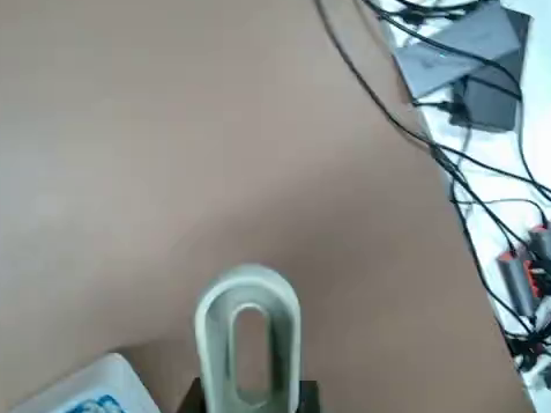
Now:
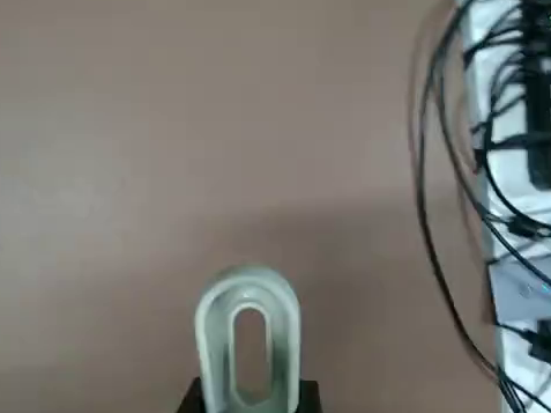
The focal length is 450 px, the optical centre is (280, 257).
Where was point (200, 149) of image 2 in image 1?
[129, 9]
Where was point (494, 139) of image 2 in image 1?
out of view
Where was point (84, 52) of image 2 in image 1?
out of view
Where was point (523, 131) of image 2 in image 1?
out of view
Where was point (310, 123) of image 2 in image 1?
out of view
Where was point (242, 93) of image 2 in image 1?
out of view
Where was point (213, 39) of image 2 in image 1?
out of view
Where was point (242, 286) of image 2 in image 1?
moved
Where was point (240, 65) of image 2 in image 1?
out of view
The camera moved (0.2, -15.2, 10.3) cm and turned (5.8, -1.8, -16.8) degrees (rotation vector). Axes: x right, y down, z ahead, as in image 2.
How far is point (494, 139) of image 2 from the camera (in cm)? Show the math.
Match in image 1: out of view, so can't triangulate
Depth by eye ≈ 45.9 cm
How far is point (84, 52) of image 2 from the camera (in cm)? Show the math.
Match in image 1: out of view, so can't triangulate
Depth by eye ≈ 37.2 cm
